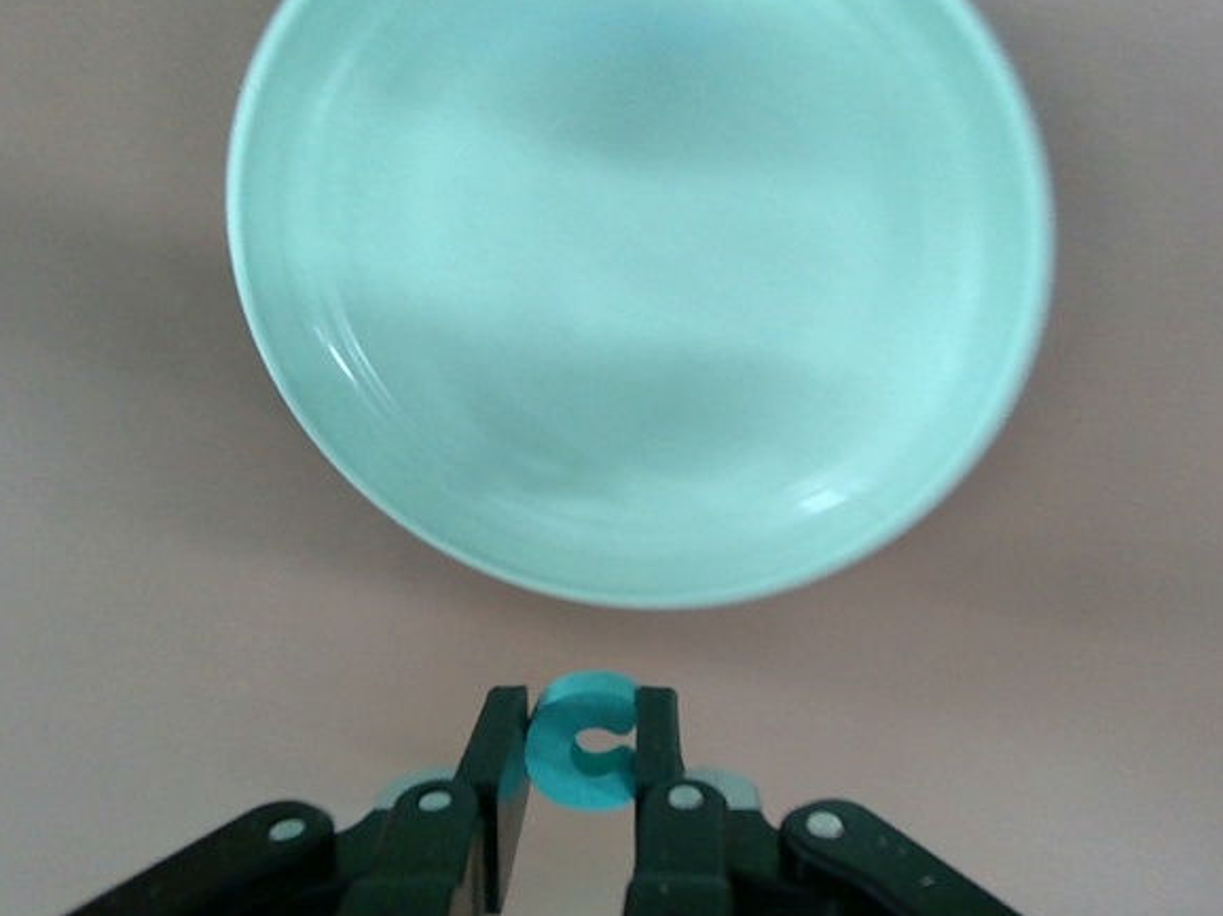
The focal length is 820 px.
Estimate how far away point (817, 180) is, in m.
0.20
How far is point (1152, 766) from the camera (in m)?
0.32
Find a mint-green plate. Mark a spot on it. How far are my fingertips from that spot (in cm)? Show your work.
Where the fingertips would meet: pixel (579, 733), depth ~ 16.4 cm
Mint-green plate: pixel (640, 223), depth ~ 21.2 cm
Ahead = object depth - fingertip depth = 21.2 - 16.4 = 4.8 cm
Right of the fingertips ~ 1.3 cm
Down from the fingertips ~ -11.4 cm
Distance = sqrt(ahead**2 + right**2 + down**2) = sqrt(4.8**2 + 1.3**2 + (-11.4)**2) = 12.4 cm
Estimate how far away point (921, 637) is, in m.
0.29
